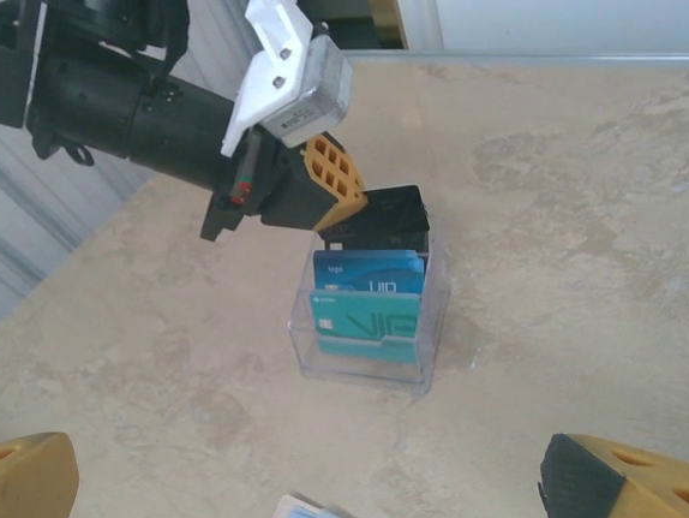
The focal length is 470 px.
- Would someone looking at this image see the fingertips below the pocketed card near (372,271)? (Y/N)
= Y.
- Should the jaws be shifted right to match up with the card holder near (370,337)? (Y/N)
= Y.
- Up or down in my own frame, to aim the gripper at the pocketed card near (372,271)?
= down
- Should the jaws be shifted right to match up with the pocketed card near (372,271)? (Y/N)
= Y.
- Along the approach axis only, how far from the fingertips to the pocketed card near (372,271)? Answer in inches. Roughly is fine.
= 10
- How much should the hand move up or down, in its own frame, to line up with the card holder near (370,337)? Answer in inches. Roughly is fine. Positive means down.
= 5
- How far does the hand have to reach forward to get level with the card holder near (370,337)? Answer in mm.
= 238
